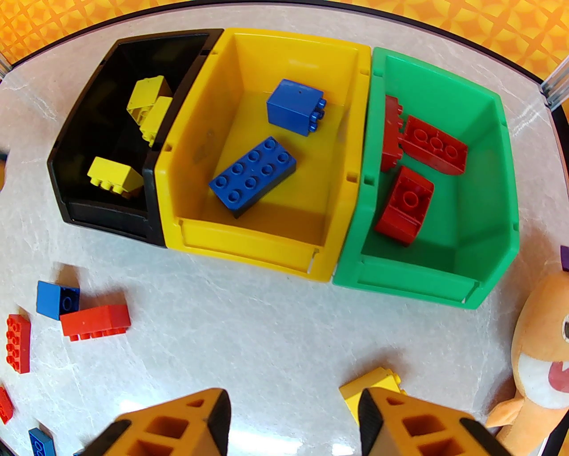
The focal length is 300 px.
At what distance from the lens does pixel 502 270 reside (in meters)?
0.166

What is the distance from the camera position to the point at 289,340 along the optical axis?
0.223 meters

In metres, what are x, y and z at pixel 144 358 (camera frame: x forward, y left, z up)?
(0.221, 0.123, -0.097)

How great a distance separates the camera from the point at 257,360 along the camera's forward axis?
0.724 ft

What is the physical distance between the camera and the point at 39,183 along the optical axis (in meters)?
0.255

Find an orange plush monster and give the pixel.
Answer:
(543, 339)

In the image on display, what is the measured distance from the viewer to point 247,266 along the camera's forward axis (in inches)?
9.22

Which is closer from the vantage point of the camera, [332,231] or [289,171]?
[332,231]

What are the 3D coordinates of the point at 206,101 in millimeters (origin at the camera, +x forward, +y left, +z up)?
(189, 57, 102)

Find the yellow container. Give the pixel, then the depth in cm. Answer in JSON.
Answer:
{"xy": [249, 250], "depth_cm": 19.7}

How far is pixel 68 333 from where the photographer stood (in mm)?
194

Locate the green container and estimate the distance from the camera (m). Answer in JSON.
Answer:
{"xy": [418, 286], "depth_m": 0.193}

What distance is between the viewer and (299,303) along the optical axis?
228 millimetres

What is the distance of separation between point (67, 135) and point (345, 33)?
31.8cm

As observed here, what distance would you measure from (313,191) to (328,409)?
177 mm

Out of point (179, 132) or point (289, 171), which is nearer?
point (179, 132)

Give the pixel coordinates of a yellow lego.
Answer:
(370, 384)

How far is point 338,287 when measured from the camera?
230mm

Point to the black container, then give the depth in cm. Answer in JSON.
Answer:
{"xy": [107, 223], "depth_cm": 20.7}

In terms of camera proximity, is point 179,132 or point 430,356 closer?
point 179,132

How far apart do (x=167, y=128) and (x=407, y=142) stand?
18.5 centimetres

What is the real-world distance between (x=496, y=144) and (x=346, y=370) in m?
0.216
